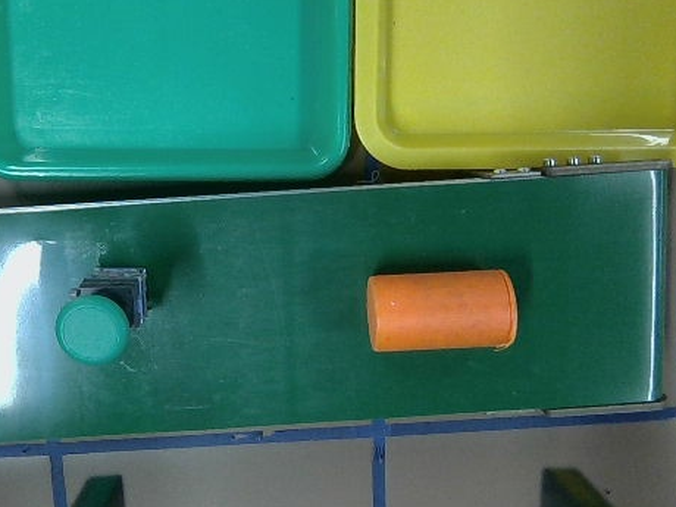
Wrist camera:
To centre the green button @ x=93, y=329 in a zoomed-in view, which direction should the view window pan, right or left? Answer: Left.
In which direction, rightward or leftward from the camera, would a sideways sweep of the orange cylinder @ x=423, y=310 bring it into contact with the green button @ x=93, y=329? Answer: Leftward.
